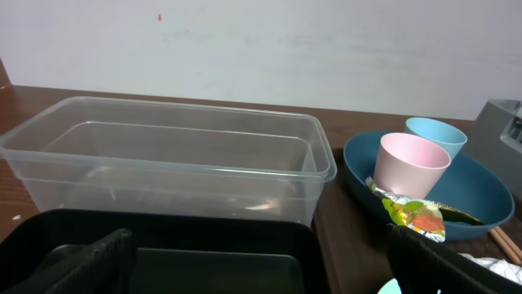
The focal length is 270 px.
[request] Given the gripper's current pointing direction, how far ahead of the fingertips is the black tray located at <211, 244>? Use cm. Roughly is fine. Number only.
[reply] 13
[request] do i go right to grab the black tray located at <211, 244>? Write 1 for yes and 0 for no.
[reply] 0
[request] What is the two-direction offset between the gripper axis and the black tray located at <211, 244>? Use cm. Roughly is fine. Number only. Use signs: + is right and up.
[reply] -5, -13
